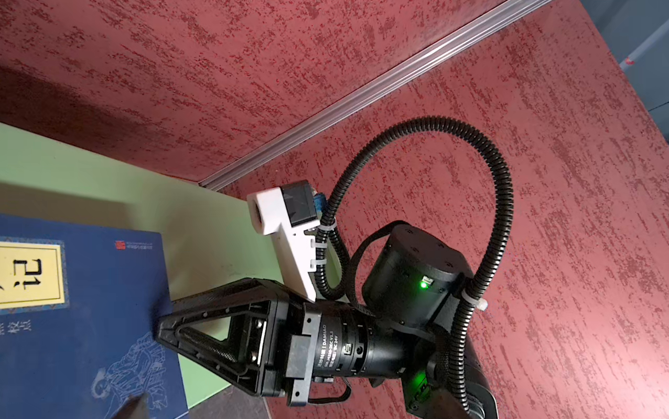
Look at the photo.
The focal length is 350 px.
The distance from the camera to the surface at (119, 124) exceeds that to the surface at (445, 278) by 30 centimeters.
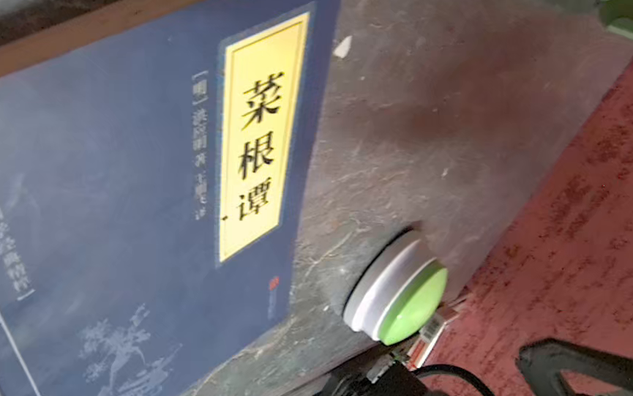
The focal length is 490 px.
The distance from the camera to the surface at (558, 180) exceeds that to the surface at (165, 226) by 64 centimeters.
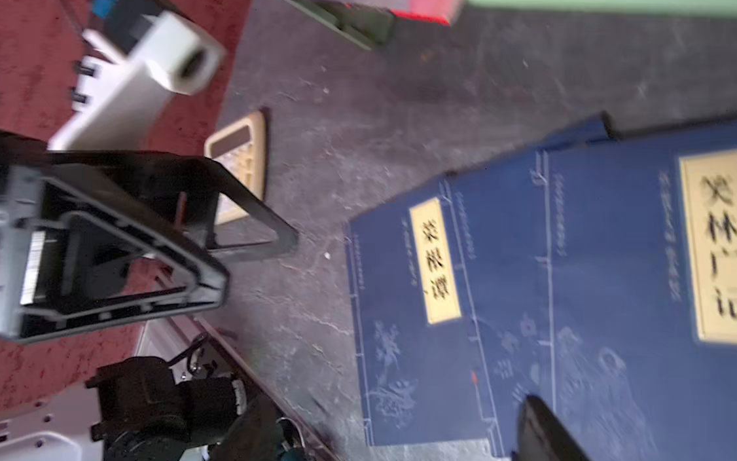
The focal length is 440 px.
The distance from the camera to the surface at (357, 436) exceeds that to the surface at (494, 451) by 11 centimeters.
